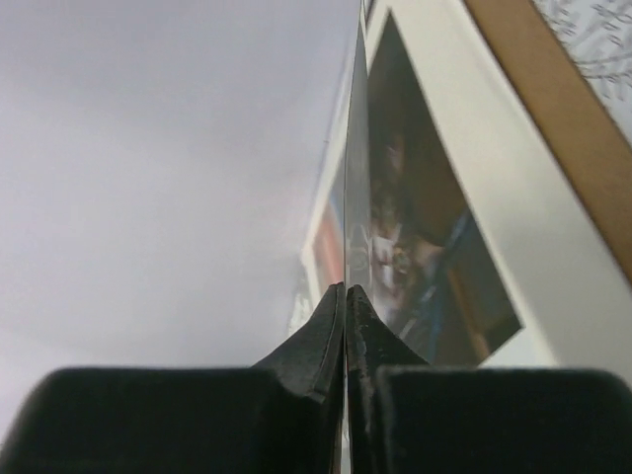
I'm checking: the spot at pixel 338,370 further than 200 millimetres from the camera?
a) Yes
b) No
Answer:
b
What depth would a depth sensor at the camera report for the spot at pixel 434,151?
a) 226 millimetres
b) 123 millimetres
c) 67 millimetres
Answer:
a
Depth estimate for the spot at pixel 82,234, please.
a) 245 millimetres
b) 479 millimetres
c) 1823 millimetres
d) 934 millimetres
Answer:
b
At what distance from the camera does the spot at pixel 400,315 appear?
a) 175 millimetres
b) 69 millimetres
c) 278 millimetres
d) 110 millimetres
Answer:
c
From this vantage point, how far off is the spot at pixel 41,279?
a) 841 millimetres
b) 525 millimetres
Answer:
b
